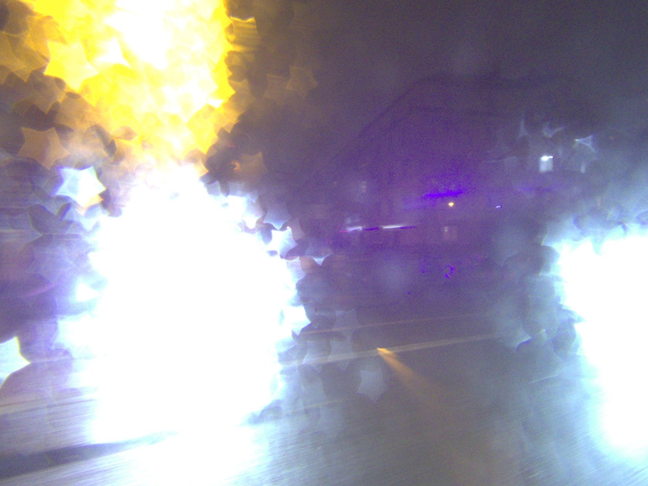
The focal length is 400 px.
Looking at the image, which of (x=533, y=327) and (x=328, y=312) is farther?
(x=328, y=312)

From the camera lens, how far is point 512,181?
3831 centimetres

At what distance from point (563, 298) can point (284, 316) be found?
28.7 feet

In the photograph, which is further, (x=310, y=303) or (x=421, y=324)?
(x=310, y=303)

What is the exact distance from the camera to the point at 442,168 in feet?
120

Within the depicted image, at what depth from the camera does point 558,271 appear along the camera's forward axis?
18.7 m

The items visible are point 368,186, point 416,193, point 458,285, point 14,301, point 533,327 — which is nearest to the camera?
point 533,327

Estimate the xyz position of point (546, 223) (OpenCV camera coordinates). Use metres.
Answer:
(19.97, -1.65, 36.95)

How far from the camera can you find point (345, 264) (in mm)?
15847

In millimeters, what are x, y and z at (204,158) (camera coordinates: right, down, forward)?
(-7600, -5169, 25389)

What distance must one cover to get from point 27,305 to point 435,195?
105 ft

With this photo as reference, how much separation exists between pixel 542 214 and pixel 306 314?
3414cm

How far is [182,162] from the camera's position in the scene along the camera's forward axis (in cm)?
2569

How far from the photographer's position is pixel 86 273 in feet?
32.8

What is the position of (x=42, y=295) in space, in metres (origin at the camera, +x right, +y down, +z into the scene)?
(-8.43, 1.51, 11.81)

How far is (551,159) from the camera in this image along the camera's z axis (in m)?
36.1

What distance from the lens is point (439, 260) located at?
55.6 feet

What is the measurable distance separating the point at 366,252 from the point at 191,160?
1488 centimetres

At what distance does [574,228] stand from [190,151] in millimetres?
32518

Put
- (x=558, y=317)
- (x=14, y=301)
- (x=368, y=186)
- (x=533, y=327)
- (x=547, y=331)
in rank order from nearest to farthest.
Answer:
(x=547, y=331), (x=533, y=327), (x=558, y=317), (x=14, y=301), (x=368, y=186)

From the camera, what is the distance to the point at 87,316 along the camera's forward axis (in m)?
9.85

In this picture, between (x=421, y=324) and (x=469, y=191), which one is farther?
(x=469, y=191)

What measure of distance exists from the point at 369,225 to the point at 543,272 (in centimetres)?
2802
